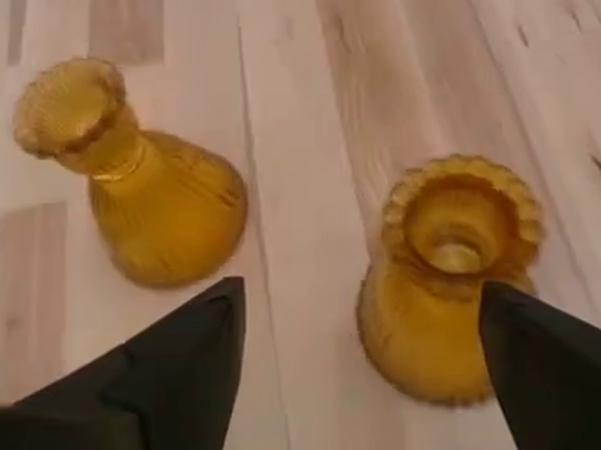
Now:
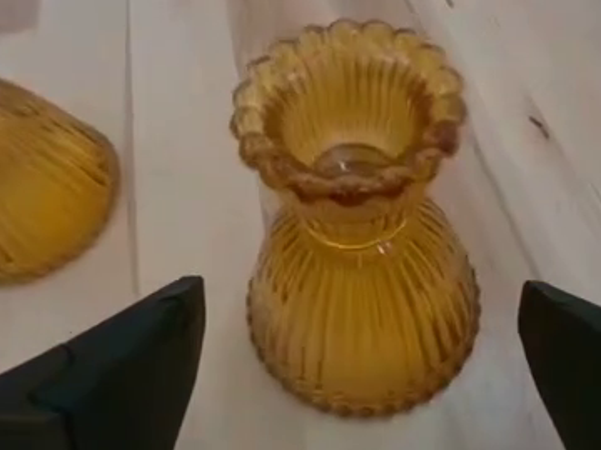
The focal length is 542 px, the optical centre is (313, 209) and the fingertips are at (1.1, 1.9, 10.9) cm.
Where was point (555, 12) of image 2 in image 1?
out of view
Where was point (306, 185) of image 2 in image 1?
[423, 270]
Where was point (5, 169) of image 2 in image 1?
[171, 206]
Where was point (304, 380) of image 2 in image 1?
[404, 378]
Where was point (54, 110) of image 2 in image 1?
[199, 153]
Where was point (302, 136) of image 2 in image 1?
[421, 228]
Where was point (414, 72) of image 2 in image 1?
[507, 195]
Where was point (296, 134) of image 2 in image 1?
[417, 230]
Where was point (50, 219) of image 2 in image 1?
[201, 241]
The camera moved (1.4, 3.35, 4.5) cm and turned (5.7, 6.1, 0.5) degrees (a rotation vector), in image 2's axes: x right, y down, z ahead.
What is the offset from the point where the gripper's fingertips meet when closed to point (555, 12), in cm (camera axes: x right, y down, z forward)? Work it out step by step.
Same point in image 1: out of view, so can't triangulate
Depth ~ 21.9 cm
Right of the camera = (x - centre x) * depth / focal length = (555 - 313) * 21.9 / 542 = 9.8 cm
Down from the camera = (y - centre y) * depth / focal length = (12 - 209) * 21.9 / 542 = -8.0 cm
Offset = (right, down, depth) - fingertips = (9.8, -8.0, 21.9) - (1.1, 1.9, 10.9) = (8.7, -9.9, 11.0) cm
Between the fingers? no
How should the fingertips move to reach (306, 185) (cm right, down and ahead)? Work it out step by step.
Same point in image 1: (423, 270)
Lens distortion: small
Without the rotation = (423, 270) rotated by (-5.7, -6.1, -0.5) degrees = (366, 323)
Parallax in y = 323 - 185 = 138 px
Pixels from centre = 323 - 209 = 114 px
Depth = (focal length * move down - pixels from centre * move ahead) / parallax = (542 * 3.35 - 114 * 4.5) / 138 = (1815.7 - 513) / 138 = 1302.7 / 138 = 9.4 cm
Right of the camera = (x - centre x) * depth / focal length = (306 - 313) * 9.4 / 542 = -0.1 cm
Down from the camera = (y - centre y) * depth / focal length = (185 - 209) * 9.4 / 542 = -0.4 cm
Offset = (right, down, depth) - fingertips = (-0.1, -0.4, 9.4) - (1.1, 1.9, 10.9) = (-1.2, -2.3, -1.5) cm
Between the fingers? no
